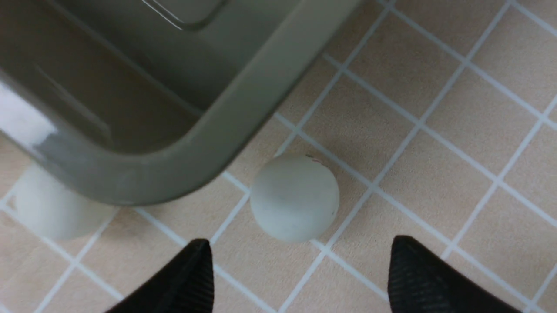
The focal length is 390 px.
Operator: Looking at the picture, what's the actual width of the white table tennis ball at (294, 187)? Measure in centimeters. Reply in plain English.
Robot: Width-wise, the white table tennis ball at (294, 187) comes in at 3.9 centimetres.
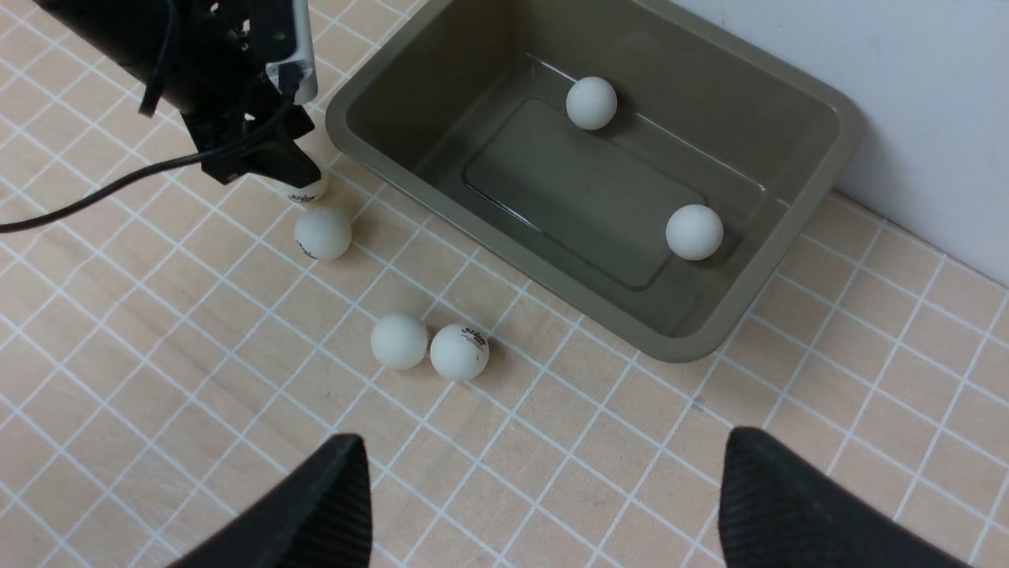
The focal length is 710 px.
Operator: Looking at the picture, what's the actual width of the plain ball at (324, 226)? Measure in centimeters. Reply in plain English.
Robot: Width-wise, the plain ball at (324, 226) comes in at 4.0 centimetres.
